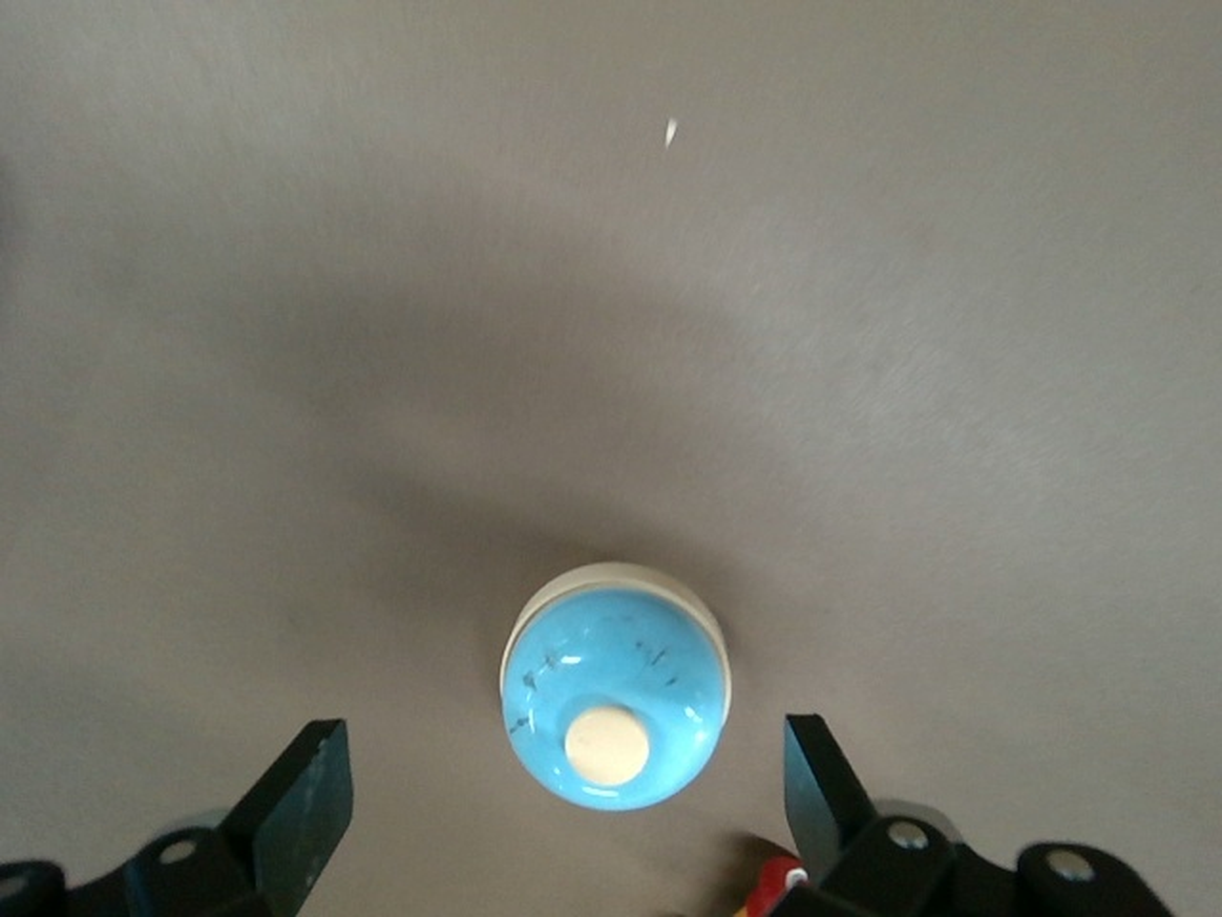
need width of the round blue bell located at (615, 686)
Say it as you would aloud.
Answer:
Six centimetres
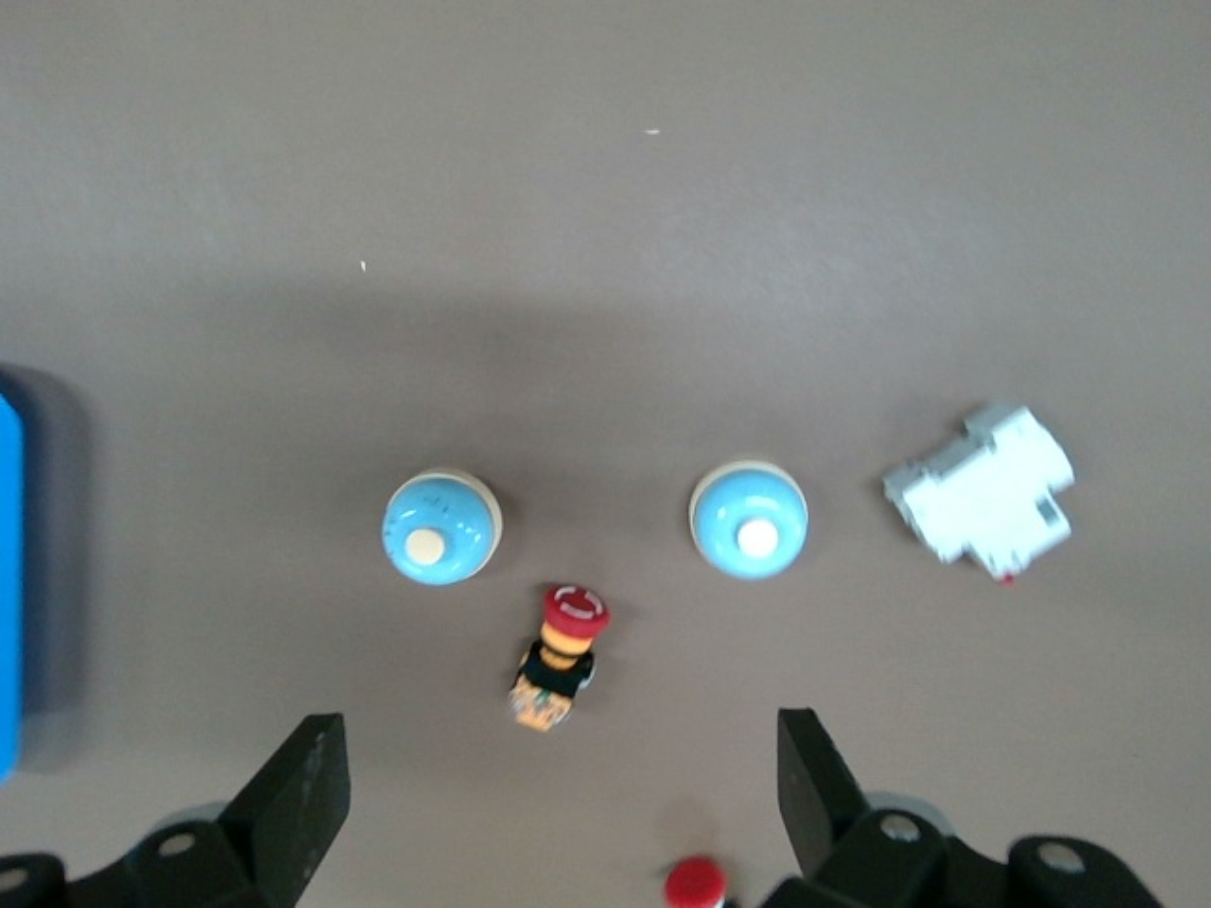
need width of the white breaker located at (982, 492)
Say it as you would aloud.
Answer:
Eight centimetres
